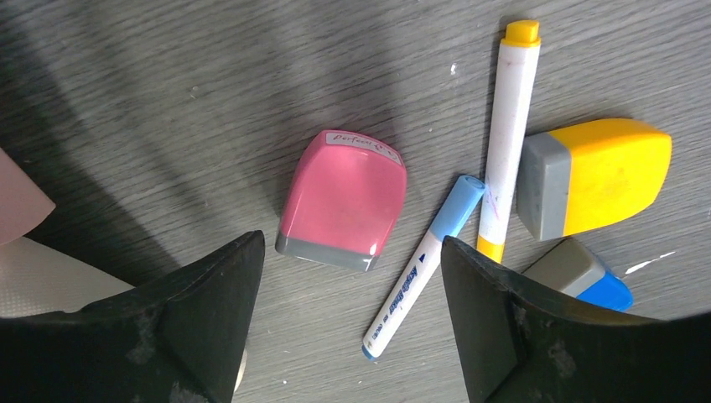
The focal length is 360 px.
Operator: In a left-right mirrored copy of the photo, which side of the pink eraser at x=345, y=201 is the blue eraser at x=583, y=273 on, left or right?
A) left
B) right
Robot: A) left
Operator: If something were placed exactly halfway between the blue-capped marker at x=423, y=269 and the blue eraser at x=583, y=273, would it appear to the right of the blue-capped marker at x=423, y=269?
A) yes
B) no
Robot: A) yes
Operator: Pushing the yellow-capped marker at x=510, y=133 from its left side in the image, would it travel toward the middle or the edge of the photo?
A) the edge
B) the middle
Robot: A) the edge
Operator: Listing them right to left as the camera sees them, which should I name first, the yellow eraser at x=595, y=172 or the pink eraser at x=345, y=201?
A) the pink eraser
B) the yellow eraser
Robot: B) the yellow eraser
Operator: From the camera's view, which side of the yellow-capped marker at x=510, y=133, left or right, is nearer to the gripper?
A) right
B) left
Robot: B) left
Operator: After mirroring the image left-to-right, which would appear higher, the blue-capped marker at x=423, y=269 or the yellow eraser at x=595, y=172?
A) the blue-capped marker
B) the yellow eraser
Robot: B) the yellow eraser
